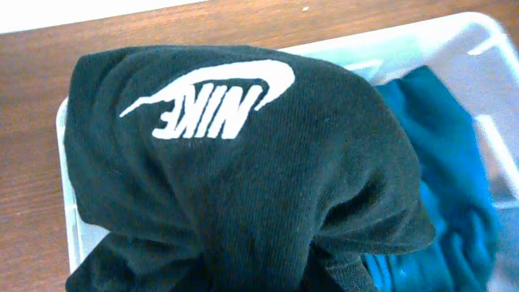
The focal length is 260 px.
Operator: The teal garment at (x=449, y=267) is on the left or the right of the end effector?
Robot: Right, no doubt.
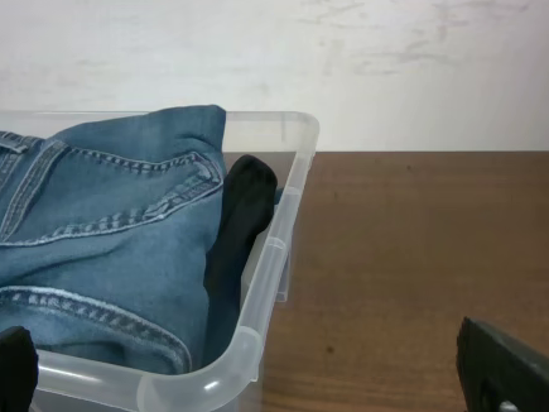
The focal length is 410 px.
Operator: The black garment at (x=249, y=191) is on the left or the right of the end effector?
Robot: Right, no doubt.
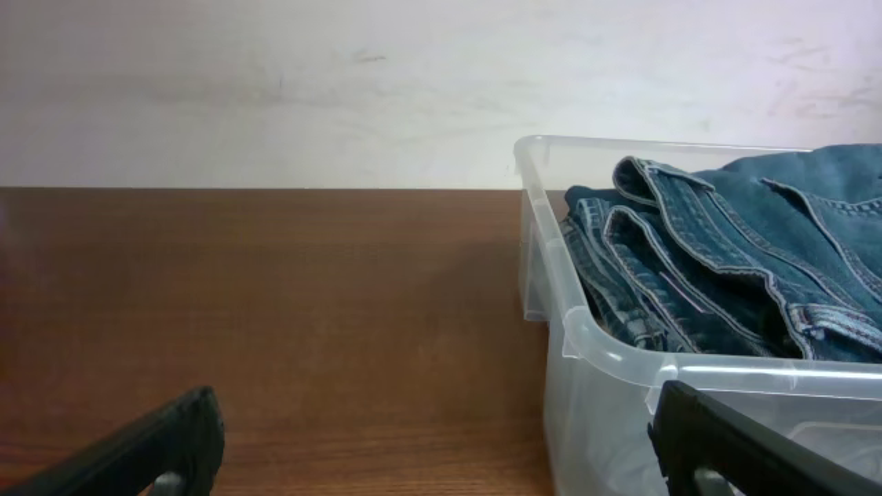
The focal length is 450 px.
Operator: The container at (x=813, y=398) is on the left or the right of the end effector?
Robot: Right, no doubt.
